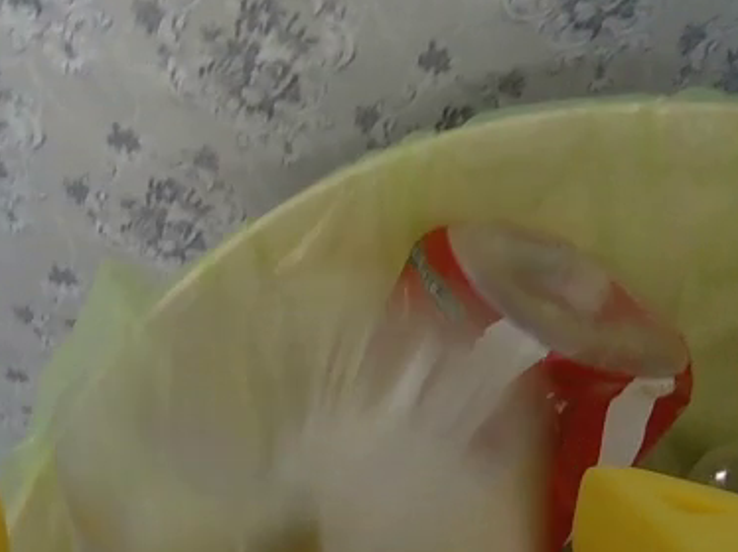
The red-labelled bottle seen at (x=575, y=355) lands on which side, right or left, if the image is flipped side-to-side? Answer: Left
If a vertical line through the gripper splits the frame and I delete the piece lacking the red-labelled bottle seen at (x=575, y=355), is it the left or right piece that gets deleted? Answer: Left
